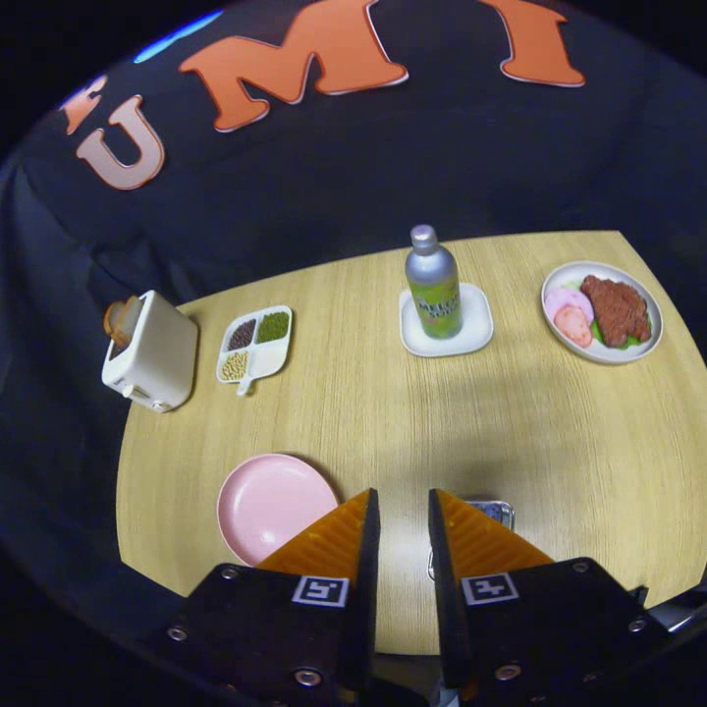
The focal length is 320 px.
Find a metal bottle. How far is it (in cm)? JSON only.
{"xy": [433, 282], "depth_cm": 34.6}
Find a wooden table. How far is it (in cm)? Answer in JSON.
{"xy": [452, 421], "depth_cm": 39.5}
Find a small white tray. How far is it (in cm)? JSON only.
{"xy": [473, 330], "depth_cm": 45.6}
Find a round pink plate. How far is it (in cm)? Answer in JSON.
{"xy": [271, 502], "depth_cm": 37.8}
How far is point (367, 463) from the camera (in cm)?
39.0
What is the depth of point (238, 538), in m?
0.351
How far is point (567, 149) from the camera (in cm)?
39.4
